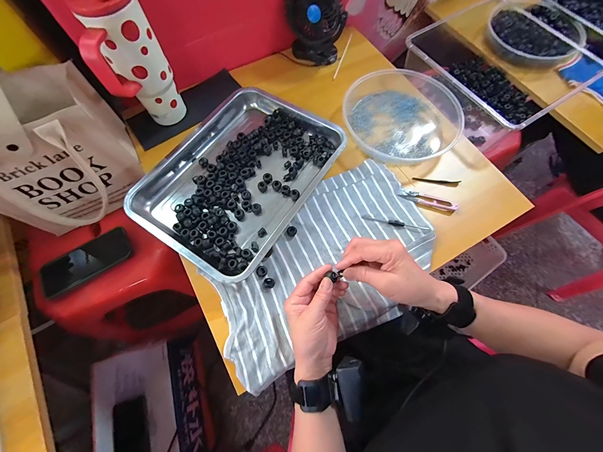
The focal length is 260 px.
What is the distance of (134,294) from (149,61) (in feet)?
1.439

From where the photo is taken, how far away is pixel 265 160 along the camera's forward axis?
19.80 inches

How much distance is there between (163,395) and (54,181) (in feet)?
1.770

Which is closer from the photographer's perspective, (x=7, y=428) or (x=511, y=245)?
(x=7, y=428)

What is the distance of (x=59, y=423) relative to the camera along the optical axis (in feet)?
2.010

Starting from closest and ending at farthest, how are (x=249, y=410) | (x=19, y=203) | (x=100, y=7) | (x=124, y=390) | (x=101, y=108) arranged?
1. (x=100, y=7)
2. (x=19, y=203)
3. (x=101, y=108)
4. (x=124, y=390)
5. (x=249, y=410)

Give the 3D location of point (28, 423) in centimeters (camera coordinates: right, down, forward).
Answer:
(-40.3, 29.1, 38.3)

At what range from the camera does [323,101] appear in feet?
1.877

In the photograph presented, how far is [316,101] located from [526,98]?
0.531 metres

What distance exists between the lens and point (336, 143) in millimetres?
499

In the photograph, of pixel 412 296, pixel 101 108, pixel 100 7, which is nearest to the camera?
pixel 412 296

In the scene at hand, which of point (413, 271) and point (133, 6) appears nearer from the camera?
point (413, 271)

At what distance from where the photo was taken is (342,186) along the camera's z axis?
1.580 ft

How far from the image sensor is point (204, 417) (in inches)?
29.91

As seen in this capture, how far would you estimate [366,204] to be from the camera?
0.470 metres

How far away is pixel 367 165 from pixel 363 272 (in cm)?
23.5

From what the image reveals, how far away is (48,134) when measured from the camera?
0.371m

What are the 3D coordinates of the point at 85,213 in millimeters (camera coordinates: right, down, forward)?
(-428, -24, 515)

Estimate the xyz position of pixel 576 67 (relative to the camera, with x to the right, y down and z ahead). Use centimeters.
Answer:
(68.5, -39.4, 64.7)

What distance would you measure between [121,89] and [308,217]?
0.358 metres

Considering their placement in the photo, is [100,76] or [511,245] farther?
[511,245]

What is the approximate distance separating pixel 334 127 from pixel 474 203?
0.966 ft

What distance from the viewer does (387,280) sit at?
1.047ft
